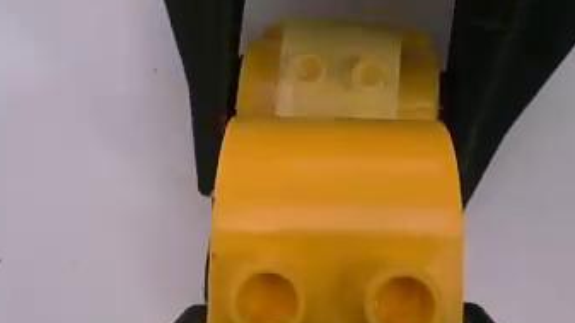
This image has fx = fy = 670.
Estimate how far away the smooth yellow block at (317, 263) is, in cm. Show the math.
True size ≈ 3.3 cm
Endpoints: (209, 262), (463, 265)
Apparent size = √((463 - 209)² + (265 - 262)²) = 254 px
Depth = focal length × true size / apparent size = 670 × 3.3 / 254 = 8.7 cm
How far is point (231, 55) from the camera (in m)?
0.160
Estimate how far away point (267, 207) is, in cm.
8.8
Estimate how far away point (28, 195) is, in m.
0.207
